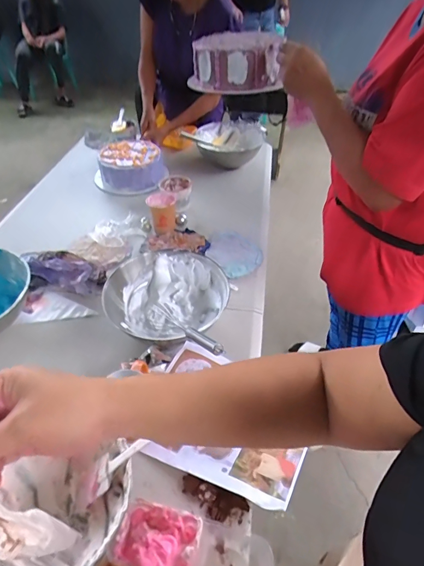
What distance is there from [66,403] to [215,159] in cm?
111.0

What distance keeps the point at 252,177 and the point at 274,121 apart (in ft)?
4.731

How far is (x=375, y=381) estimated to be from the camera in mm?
303

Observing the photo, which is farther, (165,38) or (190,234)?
(165,38)

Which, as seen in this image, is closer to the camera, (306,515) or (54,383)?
(54,383)

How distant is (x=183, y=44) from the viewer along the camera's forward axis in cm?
125.8

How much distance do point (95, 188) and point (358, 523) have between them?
1.286 metres

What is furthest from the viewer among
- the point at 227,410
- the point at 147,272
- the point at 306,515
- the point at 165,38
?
the point at 165,38

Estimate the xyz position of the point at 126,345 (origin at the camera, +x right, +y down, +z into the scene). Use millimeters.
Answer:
(-170, 125, 754)

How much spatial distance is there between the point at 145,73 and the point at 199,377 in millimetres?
1321

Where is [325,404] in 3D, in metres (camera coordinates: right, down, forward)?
(0.103, 0.110, 0.343)

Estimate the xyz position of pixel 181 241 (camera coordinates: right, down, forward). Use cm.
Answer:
(-8.0, -10.9, 100.2)

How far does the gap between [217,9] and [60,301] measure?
0.951 meters

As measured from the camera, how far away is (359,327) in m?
0.954

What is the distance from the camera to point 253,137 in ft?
4.140

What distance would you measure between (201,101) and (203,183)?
12.87 inches

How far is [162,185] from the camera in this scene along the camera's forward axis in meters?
1.116

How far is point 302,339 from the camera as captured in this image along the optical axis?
64.67 inches

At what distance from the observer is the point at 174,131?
1332 millimetres

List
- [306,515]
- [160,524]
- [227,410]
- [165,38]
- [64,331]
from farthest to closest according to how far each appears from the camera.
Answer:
1. [165,38]
2. [306,515]
3. [64,331]
4. [160,524]
5. [227,410]

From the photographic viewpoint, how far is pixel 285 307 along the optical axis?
1694 millimetres

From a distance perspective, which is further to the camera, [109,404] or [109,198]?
[109,198]

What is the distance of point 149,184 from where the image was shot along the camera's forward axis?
1.191 m
